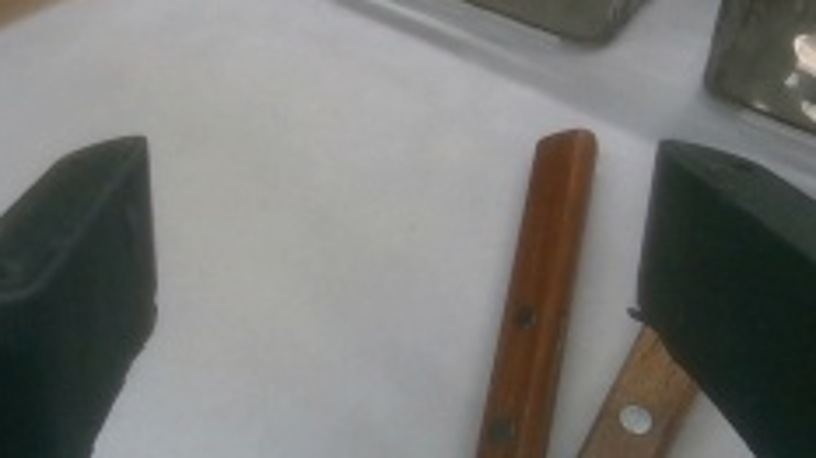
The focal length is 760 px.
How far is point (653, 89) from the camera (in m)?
0.231
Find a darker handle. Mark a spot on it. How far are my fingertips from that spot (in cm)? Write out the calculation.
Where the fingertips would meet: pixel (388, 177), depth ≈ 11.2 cm
Darker handle: pixel (534, 309), depth ≈ 17.2 cm
Ahead = object depth - fingertip depth = 17.2 - 11.2 = 6.0 cm
Right of the fingertips ≈ 3.8 cm
Down from the fingertips ≈ 3.3 cm
Straight-line distance = √(ahead² + right² + down²) = √(6.0² + 3.8² + 3.3²) = 7.8 cm
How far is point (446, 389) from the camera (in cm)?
17.5
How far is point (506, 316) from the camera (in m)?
0.175
